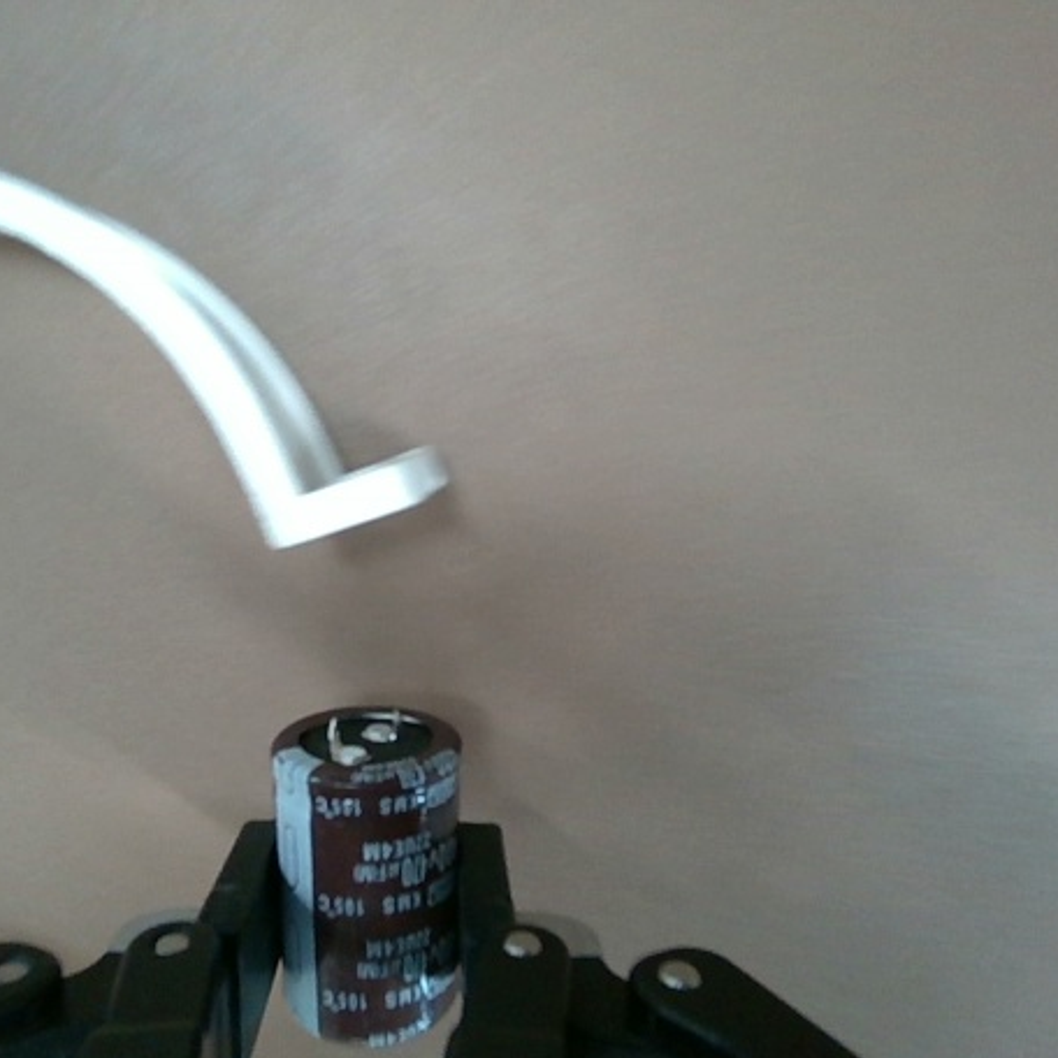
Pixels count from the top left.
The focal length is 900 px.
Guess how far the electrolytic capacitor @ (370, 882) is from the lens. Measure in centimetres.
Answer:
13.3
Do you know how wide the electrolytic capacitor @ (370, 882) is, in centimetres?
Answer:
2.7
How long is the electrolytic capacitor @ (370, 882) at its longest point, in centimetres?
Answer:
5.3
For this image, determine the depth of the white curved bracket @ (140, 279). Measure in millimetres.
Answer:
146
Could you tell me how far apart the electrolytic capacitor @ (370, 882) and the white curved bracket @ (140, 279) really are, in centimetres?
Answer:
10.2
